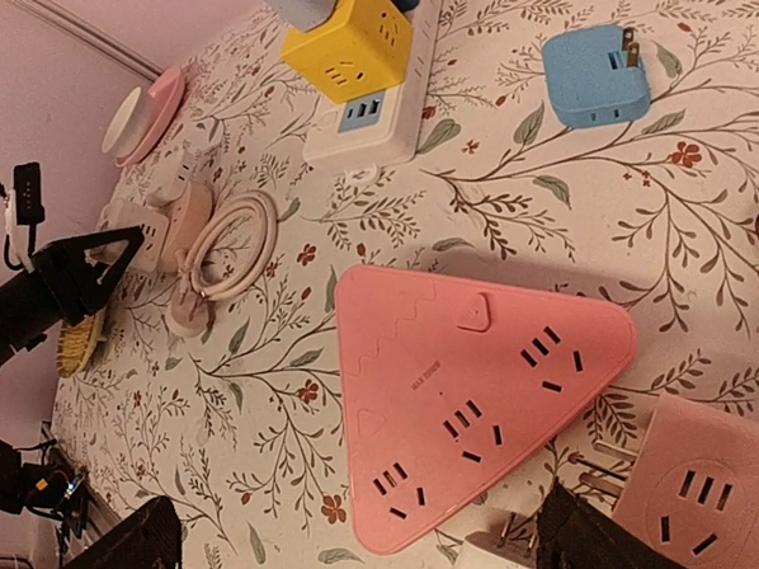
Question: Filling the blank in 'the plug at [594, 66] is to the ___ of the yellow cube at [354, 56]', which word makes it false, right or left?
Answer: left

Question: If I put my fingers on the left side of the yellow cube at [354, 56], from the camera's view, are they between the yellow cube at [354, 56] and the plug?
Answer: no

